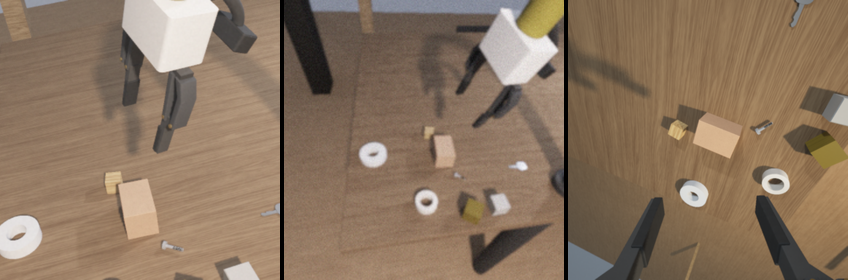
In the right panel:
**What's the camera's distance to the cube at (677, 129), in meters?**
0.311m from the camera.

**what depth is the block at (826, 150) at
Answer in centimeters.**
About 23.7cm from the camera.

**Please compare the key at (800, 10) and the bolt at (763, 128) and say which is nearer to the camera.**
Pretty sure it's the key.

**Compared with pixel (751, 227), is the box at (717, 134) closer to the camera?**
yes

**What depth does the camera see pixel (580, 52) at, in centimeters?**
About 33.0cm.

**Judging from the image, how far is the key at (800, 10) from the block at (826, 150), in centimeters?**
The distance is about 19.7cm.

